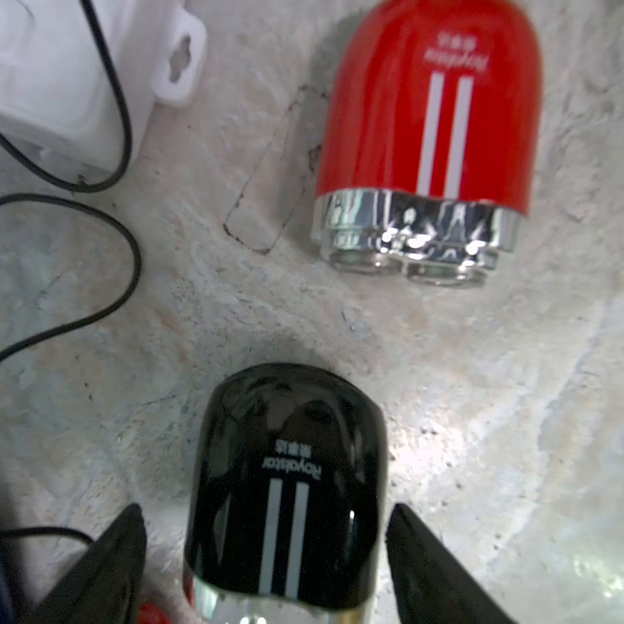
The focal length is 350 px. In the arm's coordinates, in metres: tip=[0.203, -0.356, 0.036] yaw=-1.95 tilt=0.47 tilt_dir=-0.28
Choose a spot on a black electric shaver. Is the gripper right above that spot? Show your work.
Black electric shaver: pixel (286, 475)
Spot straight below the gripper: (266, 514)
Error right in the image ≈ 0.006 m
Error up in the image ≈ 0.015 m
Image right, in the arm's axes = (cos(yaw), sin(yaw)) = (cos(-1.95), sin(-1.95)) = (-0.370, -0.929)
Image up, in the arm's axes = (-sin(yaw), cos(yaw)) = (0.929, -0.370)
Move = error right × image right + error up × image up = 0.006 × (-0.370, -0.929) + 0.015 × (0.929, -0.370) = (0.012, -0.011) m
Target = tip + move = (0.203, -0.356) + (0.012, -0.011) = (0.215, -0.367) m
Distance to move = √(0.012² + (-0.011)²) = 0.016 m
Lined up (within 0.02 m)? 0.016 < 0.02, so yes
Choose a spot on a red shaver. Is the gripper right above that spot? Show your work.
Red shaver: pixel (427, 124)
Spot straight below the gripper: (266, 514)
Error right in the image ≈ 0.042 m
Error up in the image ≈ 0.095 m
Image right, in the arm's axes = (cos(yaw), sin(yaw)) = (cos(-1.95), sin(-1.95)) = (-0.370, -0.929)
Image up, in the arm's axes = (-sin(yaw), cos(yaw)) = (0.929, -0.370)
Move = error right × image right + error up × image up = 0.042 × (-0.370, -0.929) + 0.095 × (0.929, -0.370) = (0.073, -0.074) m
Target = tip + move = (0.203, -0.356) + (0.073, -0.074) = (0.276, -0.430) m
Distance to move = √(0.073² + (-0.074)²) = 0.104 m
Lined up (within 0.02 m)? 0.104 ≥ 0.02, so no
